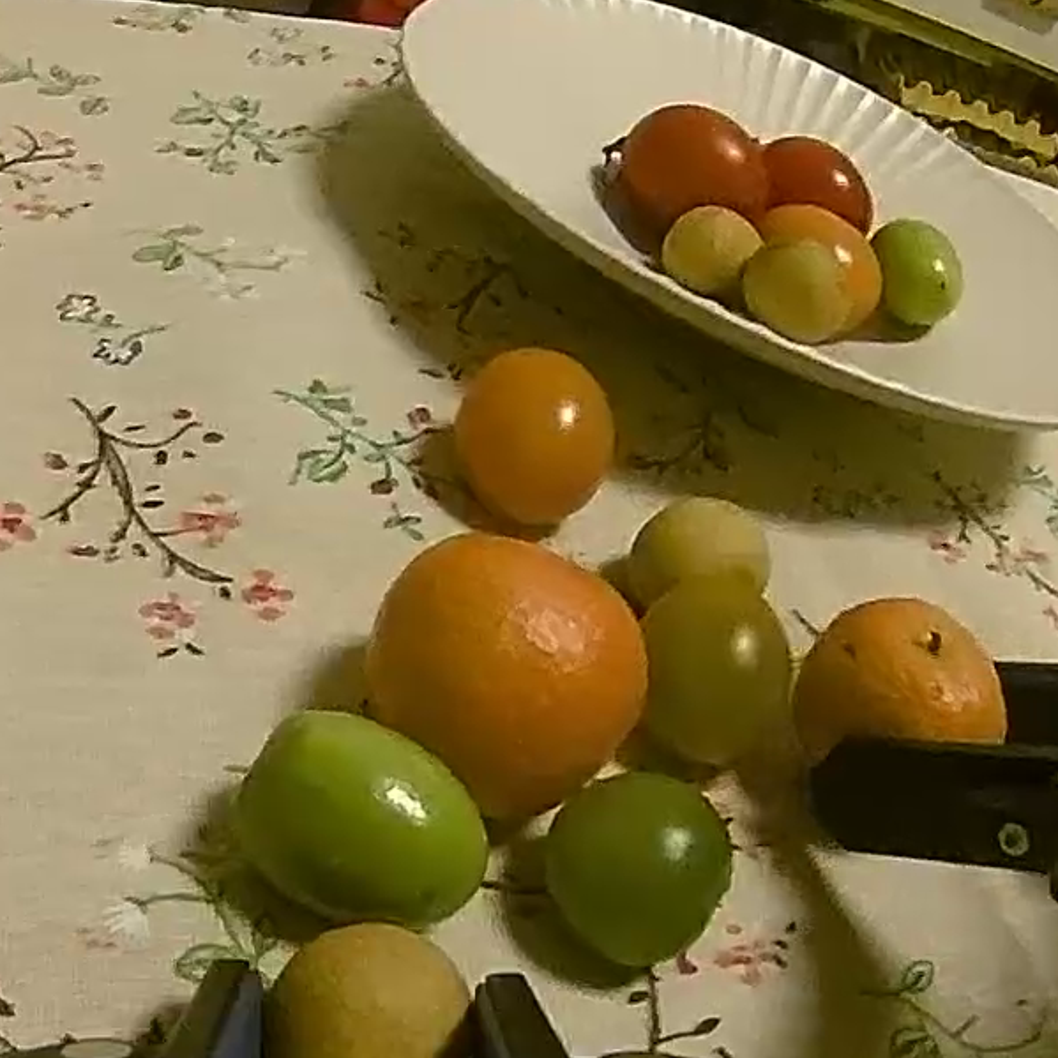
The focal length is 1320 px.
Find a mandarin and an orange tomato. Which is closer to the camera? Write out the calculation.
Mandarin: pixel (896, 668), depth: about 19.4 cm
Orange tomato: pixel (534, 435), depth: about 23.4 cm
Depths: 19.4 < 23.4
Closer to the camera: mandarin
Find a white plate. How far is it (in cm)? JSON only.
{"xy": [583, 37], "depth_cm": 35.0}
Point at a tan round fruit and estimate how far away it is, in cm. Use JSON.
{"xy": [366, 1053], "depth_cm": 14.0}
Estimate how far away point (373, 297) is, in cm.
27.9
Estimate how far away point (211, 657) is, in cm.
20.5
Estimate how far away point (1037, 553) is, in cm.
28.8
